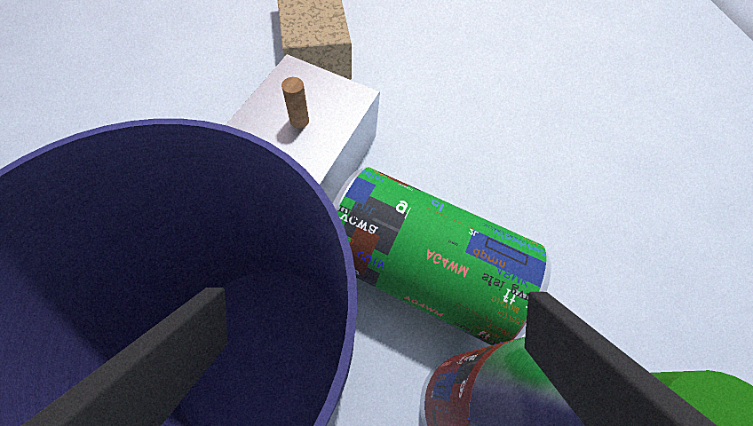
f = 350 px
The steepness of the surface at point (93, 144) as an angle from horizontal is 90°.
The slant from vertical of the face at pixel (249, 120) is 90°.
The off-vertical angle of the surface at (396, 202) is 81°.
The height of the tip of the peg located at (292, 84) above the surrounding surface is 31 millimetres.
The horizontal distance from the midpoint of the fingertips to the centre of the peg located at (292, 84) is 146 millimetres.
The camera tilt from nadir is 26°.
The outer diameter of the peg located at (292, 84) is 13 millimetres.
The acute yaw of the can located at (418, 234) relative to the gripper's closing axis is 25°.
